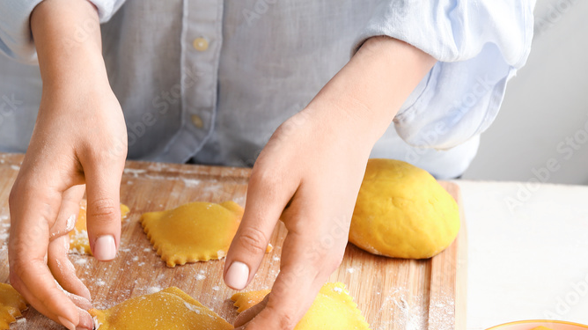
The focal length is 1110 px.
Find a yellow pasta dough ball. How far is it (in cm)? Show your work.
Pixel: (402, 212)
Endpoints: (358, 192), (455, 236)
Size in pixels = sqrt((455 - 358)**2 + (236 - 192)**2) = 107 px
Real size ~ 6.5 cm
Distance = focal length * real size / size in pixels = 1110 * 6.5 / 107 = 67.4 cm
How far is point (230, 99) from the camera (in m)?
0.756
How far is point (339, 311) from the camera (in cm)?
63.1
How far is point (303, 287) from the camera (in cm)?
57.1
